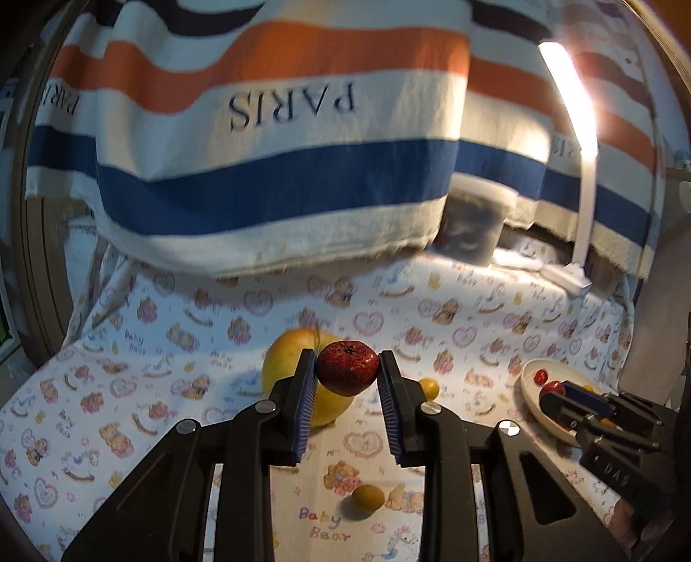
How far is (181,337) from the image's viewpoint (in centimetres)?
28.3

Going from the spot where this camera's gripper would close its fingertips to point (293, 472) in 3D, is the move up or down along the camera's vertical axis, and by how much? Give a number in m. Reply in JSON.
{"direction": "down", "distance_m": 0.108}

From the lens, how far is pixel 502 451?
55mm

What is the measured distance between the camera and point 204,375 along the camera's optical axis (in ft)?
0.81

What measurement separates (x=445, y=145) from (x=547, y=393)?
0.776 ft

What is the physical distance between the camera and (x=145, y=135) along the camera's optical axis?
0.17 m

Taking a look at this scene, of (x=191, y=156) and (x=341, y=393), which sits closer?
(x=341, y=393)

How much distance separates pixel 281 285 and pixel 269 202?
102mm

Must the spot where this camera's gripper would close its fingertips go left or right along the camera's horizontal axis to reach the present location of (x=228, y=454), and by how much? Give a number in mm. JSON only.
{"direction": "left", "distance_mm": 30}

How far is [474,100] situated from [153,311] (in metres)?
0.52

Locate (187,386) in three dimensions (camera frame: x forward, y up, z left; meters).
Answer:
(0.229, -0.102, 0.163)

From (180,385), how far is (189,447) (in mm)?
227

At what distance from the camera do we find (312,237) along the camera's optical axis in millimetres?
233

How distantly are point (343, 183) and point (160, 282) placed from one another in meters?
0.25

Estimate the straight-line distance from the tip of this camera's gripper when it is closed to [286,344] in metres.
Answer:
0.10

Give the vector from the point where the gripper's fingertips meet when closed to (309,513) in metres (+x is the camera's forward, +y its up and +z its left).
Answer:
(0.006, -0.124, 0.024)

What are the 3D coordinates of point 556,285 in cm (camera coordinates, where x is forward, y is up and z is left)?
(31.2, 0.5, -32.8)

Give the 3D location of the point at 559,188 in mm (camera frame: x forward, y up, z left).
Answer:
(333, 180, -387)

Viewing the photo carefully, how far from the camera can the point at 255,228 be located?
8.87 inches

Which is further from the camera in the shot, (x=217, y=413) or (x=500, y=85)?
(x=500, y=85)

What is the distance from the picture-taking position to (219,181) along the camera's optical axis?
20.8cm

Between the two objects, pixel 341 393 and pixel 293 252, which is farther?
pixel 293 252

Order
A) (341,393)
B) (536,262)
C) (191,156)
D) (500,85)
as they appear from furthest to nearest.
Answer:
(536,262) → (500,85) → (191,156) → (341,393)

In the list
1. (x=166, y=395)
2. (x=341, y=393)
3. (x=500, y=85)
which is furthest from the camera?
(x=500, y=85)

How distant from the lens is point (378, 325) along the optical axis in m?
0.31

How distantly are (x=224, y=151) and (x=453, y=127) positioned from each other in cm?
22.3

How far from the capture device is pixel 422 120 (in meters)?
0.21
